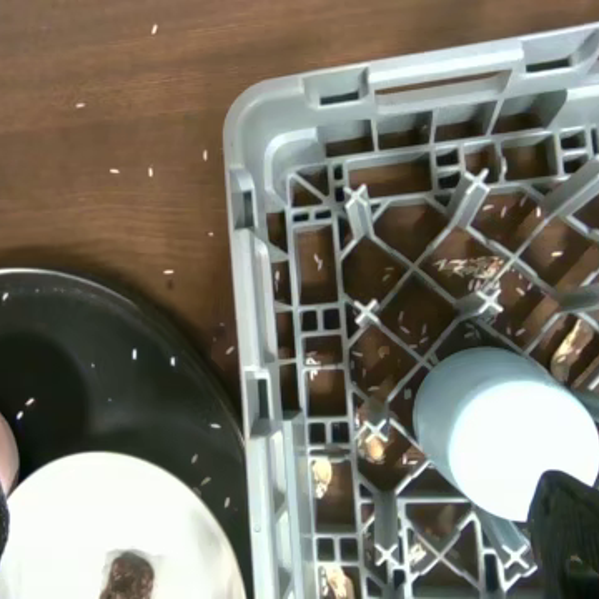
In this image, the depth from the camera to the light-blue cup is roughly 21.0 cm.
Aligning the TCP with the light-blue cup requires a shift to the right.
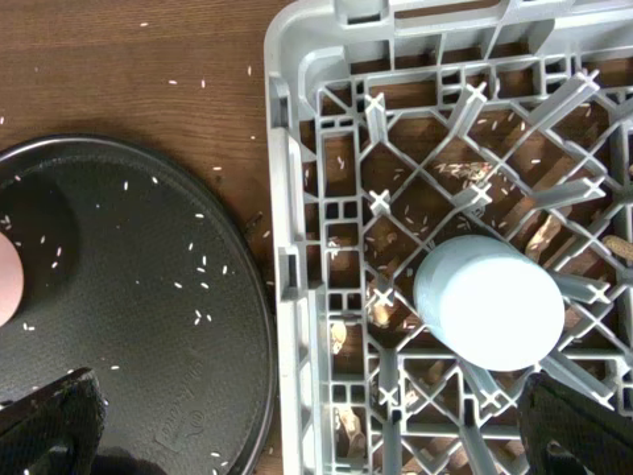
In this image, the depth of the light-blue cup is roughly 20.4 cm.
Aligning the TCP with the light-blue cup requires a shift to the right.
